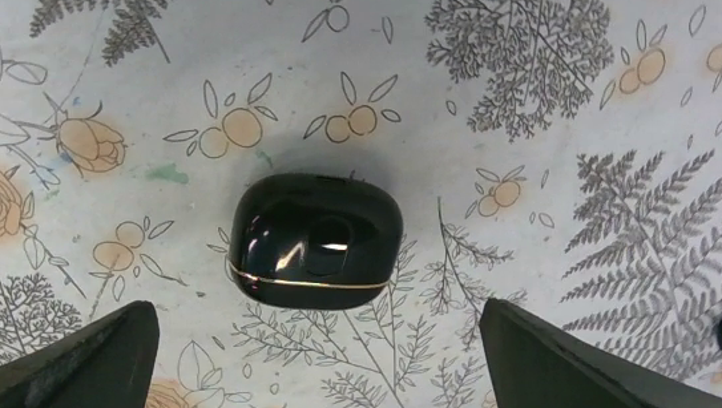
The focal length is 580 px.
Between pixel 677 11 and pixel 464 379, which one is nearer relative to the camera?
pixel 677 11

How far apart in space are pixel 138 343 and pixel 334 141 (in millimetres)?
86

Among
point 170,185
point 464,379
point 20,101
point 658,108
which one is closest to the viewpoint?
point 20,101

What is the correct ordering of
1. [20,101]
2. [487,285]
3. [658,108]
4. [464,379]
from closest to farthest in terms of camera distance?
[20,101] → [658,108] → [487,285] → [464,379]

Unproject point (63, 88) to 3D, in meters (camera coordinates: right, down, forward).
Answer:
(-0.082, -0.032, 0.154)

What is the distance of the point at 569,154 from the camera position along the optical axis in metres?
0.205

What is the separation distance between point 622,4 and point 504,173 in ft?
0.201

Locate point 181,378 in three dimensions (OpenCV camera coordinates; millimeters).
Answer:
(-69, 67, 214)

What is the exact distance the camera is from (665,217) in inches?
9.02

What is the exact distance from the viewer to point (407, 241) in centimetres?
20.7

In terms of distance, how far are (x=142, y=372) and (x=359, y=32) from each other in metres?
0.109

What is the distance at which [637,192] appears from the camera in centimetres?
22.0

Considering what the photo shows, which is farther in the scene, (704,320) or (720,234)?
(704,320)

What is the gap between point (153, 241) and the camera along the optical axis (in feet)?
0.600

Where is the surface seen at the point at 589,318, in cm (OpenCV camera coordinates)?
(9.7, 4.9, 24.9)

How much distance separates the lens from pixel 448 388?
0.822ft

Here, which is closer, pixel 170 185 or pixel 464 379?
pixel 170 185

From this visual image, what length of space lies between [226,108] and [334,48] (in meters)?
0.036

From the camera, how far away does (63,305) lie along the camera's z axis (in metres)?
0.186

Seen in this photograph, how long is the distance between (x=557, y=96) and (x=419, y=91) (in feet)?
0.154

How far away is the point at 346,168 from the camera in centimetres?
18.7

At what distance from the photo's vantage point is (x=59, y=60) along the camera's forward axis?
151mm

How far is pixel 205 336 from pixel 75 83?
3.93 inches
